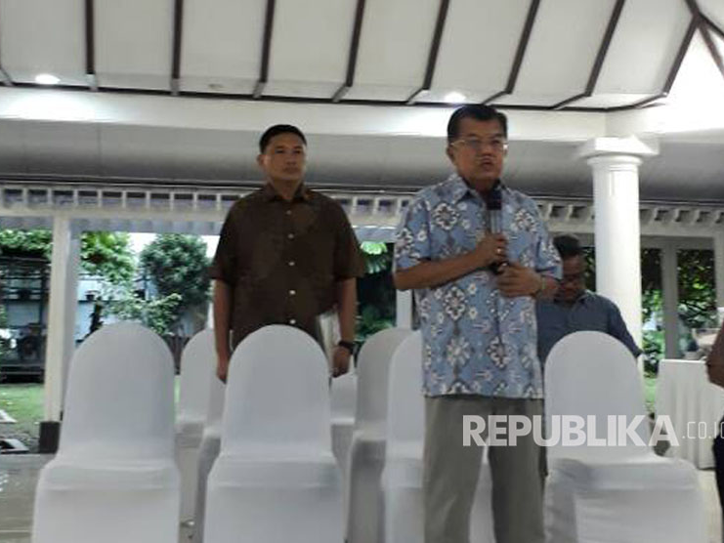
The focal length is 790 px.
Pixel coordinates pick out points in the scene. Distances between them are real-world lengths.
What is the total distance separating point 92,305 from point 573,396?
6.37 m

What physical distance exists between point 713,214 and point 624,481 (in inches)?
259

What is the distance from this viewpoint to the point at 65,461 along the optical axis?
2761 millimetres

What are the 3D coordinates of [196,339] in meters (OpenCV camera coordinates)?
(-0.90, 0.37, 4.28)

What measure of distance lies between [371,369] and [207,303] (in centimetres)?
469

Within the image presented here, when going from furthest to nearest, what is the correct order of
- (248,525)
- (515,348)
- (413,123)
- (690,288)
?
(690,288) → (413,123) → (248,525) → (515,348)

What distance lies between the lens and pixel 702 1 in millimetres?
5620

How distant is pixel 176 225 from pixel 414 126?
2.69 m

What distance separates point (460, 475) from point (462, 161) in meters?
0.83

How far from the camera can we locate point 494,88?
5.95 meters

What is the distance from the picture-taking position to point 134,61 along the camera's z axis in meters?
5.61

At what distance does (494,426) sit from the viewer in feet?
6.72

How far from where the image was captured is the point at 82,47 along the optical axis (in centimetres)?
547

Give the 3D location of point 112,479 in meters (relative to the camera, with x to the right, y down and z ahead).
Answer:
(-0.83, 0.69, 2.64)

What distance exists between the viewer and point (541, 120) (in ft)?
21.9

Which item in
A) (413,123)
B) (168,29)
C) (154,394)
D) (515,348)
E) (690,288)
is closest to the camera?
(515,348)

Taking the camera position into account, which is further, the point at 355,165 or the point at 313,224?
the point at 355,165

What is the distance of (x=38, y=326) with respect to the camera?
8.05 m

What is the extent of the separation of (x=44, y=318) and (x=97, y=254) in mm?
1893

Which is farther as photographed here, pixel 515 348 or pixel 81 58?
pixel 81 58

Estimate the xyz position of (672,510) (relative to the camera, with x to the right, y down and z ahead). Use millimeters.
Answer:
(1021, 785, 2581)

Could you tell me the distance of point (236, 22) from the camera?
17.9ft

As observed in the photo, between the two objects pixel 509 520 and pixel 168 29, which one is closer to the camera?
pixel 509 520
